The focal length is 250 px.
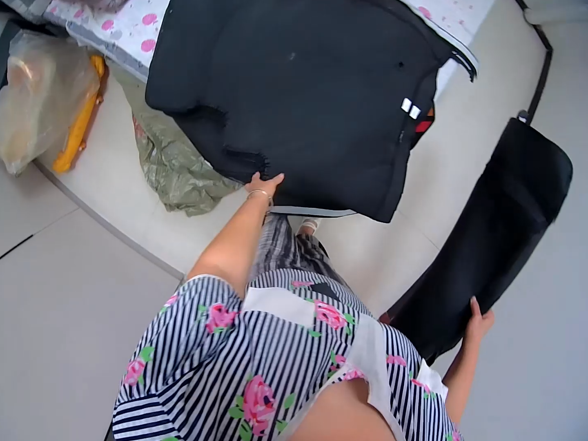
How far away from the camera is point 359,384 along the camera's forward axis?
0.726 feet

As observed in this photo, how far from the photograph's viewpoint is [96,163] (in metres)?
1.12

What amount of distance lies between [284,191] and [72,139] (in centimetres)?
127.6

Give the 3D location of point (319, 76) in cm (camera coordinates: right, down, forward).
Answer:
(6.9, -36.7, 56.2)

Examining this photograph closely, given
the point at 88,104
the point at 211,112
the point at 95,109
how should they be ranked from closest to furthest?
the point at 211,112 → the point at 88,104 → the point at 95,109

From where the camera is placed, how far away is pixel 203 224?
4.020 ft

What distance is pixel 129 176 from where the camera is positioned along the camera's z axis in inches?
44.31

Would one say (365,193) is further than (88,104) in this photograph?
No

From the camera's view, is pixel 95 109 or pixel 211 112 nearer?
pixel 211 112

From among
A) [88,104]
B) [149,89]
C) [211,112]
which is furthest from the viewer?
[88,104]

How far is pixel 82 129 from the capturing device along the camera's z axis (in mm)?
929

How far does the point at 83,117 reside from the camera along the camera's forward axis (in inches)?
35.19

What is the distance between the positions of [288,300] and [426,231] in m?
1.49

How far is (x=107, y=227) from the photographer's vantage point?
4.107ft

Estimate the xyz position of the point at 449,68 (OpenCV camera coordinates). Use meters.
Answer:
(0.562, -0.531, 0.636)

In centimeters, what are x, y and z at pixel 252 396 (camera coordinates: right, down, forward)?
(-3.0, 13.7, 15.7)

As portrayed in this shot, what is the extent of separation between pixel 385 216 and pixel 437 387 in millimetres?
628

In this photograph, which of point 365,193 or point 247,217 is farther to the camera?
point 365,193

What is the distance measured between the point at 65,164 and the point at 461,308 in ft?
6.31

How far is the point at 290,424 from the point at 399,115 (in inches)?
29.30

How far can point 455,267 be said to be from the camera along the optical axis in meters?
0.53

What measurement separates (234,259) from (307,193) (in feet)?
1.10

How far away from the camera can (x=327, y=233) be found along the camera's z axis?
1334mm
